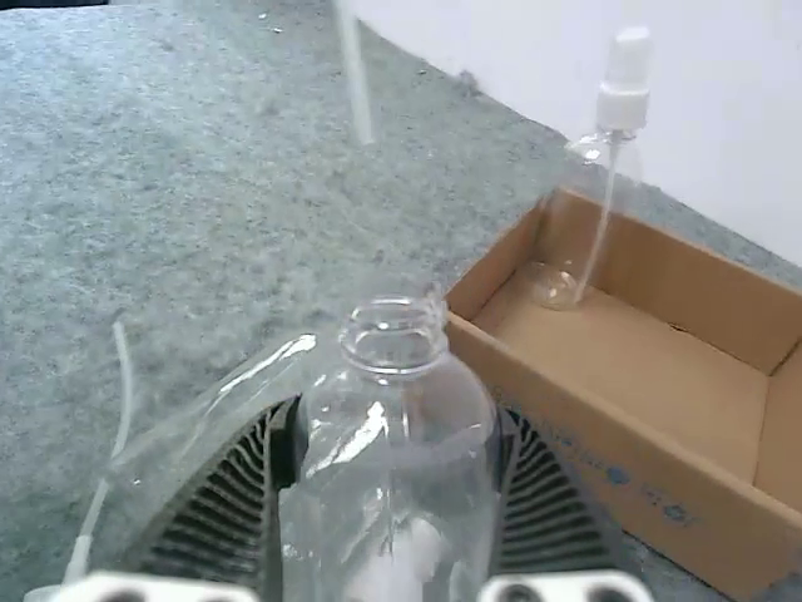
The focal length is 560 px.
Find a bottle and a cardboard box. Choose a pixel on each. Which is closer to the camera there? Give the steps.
Bottle: pixel (396, 435), depth ≈ 11.4 cm
Cardboard box: pixel (664, 385), depth ≈ 29.8 cm
Depths: 11.4 < 29.8
Closer to the camera: bottle
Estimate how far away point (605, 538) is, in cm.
8.5
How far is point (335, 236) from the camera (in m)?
0.350
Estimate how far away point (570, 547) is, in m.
0.085
